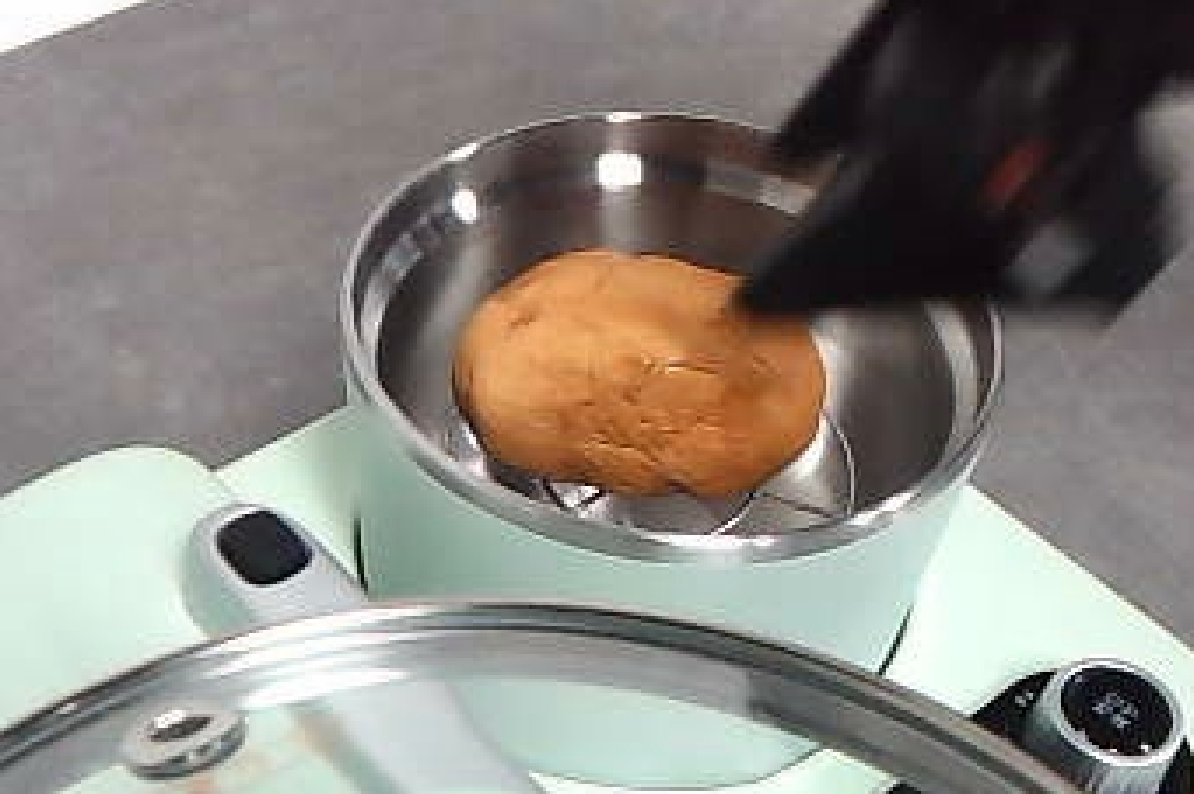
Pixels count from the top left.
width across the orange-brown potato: 8.8 cm
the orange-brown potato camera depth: 37.9 cm
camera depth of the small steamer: 18.8 cm
